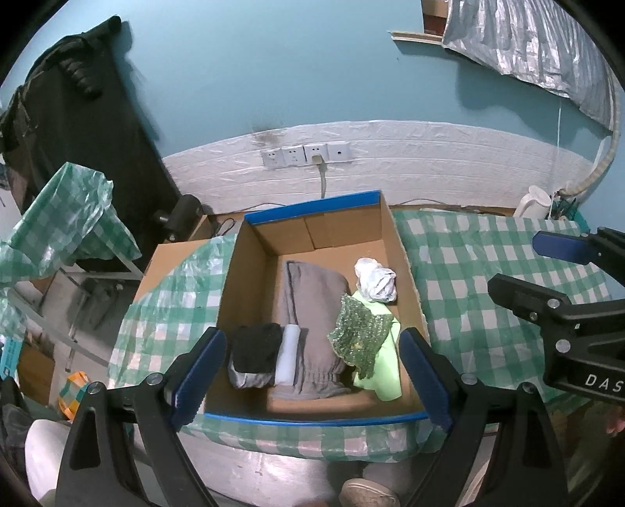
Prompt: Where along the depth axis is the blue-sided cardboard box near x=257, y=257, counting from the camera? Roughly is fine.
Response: 402 mm

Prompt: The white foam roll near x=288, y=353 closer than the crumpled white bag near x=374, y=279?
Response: yes

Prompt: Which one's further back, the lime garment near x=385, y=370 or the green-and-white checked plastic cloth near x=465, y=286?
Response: the green-and-white checked plastic cloth

